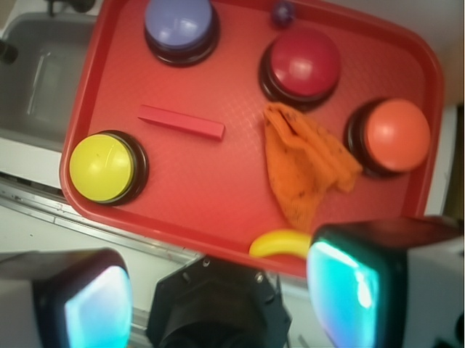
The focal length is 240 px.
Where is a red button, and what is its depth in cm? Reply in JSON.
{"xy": [303, 63], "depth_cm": 23.1}
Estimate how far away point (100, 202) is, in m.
0.263
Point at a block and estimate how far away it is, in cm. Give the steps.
Position in the image: (181, 121)
Opposite edges: (138, 110), (224, 132)
Size in pixels = √((224 - 138)² + (132 - 110)²) = 89 px
Physical size ≈ 9.0 cm
Distance = focal length × physical size / size in pixels = 240 × 9.0 / 89 = 24.3 cm
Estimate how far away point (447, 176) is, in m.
0.256
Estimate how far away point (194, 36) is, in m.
0.242
